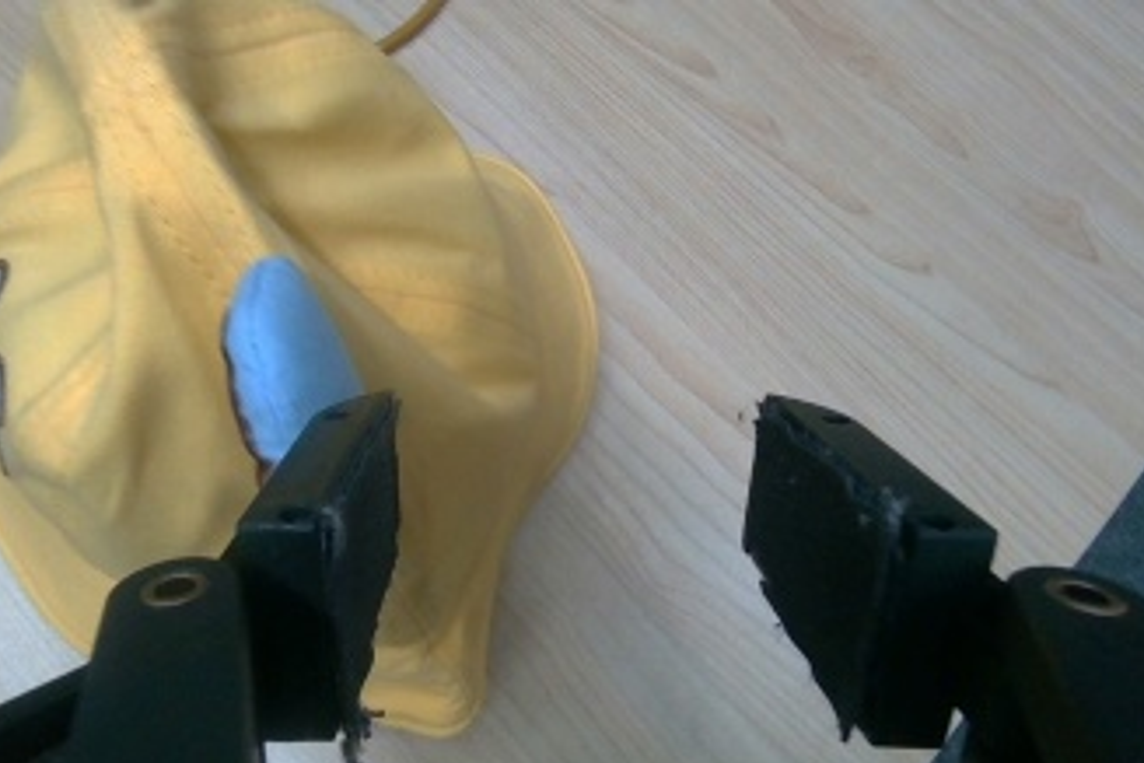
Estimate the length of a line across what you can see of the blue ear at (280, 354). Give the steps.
True span ≈ 1.4 cm
Edge pixels: (233, 378), (333, 328)
Span in the image = √((333 − 233)² + (378 − 328)²) = 112 px
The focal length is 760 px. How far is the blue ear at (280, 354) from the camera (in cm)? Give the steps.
Depth = focal length × true span ÷ span in the image = 760 × 1.4 ÷ 112 = 9.5 cm
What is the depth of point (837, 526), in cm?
8.1
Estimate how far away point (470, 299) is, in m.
0.18
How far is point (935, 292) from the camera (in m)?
0.30
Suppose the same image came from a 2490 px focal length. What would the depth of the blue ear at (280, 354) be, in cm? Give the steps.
Depth = focal length × true span ÷ span in the image = 2490 × 1.4 ÷ 112 = 31.1 cm
